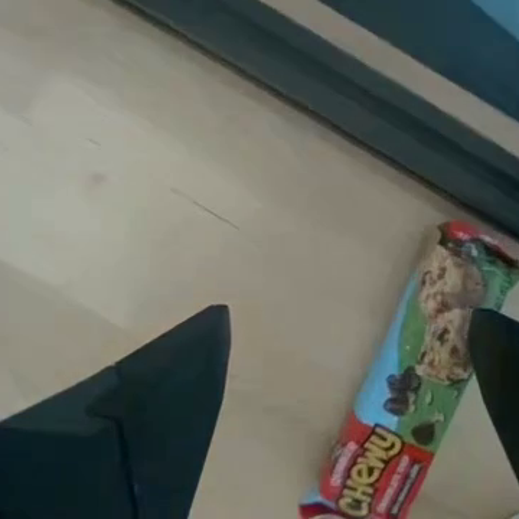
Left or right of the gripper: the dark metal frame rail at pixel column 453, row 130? Right.
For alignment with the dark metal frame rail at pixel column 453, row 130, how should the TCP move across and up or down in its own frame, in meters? Right by 0.040 meters and up by 0.041 meters.
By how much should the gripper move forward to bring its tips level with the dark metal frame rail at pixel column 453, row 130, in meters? 0.071 meters.
